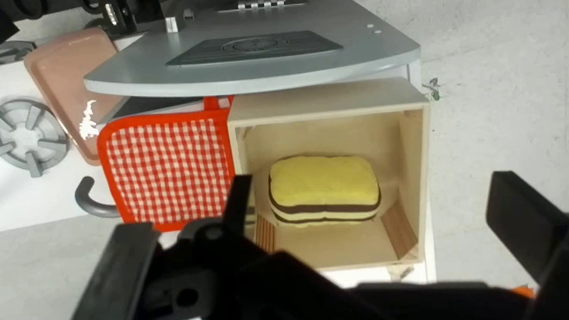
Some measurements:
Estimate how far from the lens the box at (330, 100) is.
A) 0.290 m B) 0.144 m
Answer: A
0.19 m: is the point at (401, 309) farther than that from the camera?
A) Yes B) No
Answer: B
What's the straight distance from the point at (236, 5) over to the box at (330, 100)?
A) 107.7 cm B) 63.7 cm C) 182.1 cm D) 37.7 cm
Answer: D
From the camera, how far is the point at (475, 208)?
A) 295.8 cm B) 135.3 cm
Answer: B
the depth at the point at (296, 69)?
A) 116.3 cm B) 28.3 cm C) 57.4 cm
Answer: B
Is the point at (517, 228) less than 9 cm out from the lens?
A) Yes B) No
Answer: B
